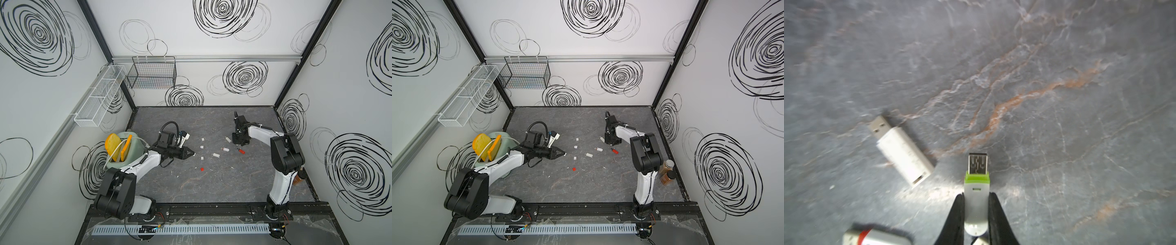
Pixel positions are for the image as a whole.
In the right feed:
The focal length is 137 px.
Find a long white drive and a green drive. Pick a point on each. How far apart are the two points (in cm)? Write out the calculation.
Long white drive: pixel (902, 152), depth ≈ 9.8 cm
Green drive: pixel (976, 178), depth ≈ 8.9 cm
Offset in the image plane ≈ 5.5 cm
Depth offset = 9.8 - 8.9 = 0.9 cm
Distance = √(offset in the image plane² + depth offset²) = √(5.5² + 0.9²) = 5.6 cm
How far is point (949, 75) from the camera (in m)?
0.096
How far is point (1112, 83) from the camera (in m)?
0.094
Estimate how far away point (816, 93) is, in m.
0.101
